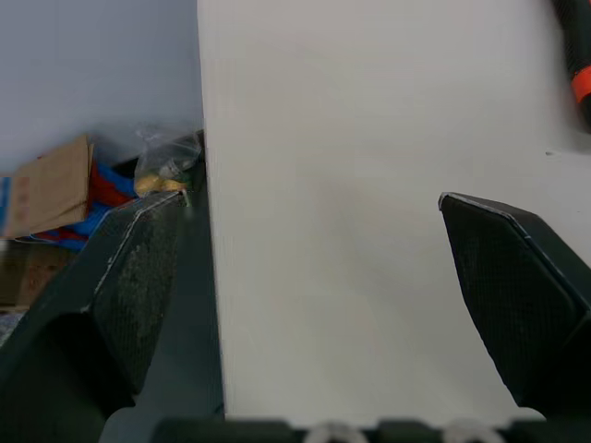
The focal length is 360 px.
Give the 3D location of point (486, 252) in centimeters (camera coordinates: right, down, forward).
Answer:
(4.1, 0.7, 7.8)

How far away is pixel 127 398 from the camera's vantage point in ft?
0.21

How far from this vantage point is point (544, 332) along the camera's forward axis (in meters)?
0.06

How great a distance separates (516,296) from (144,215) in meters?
0.07

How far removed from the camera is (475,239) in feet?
0.27

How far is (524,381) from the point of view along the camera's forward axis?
2.62 inches

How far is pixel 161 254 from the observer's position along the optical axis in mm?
81

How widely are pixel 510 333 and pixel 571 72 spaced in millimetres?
181

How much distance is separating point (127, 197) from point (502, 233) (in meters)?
0.93

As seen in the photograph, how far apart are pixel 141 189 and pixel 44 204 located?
0.751 ft

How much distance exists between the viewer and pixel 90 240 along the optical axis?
0.07 meters

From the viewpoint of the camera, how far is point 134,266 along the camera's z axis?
6.7 cm

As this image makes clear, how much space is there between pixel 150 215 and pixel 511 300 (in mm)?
75

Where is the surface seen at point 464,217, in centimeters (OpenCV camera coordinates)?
(4.1, -0.1, 8.8)

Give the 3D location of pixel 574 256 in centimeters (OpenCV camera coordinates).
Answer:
(5.0, 0.6, 6.4)

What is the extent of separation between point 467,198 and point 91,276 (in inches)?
3.29

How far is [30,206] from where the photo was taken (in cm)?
87.0

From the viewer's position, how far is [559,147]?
6.82 inches
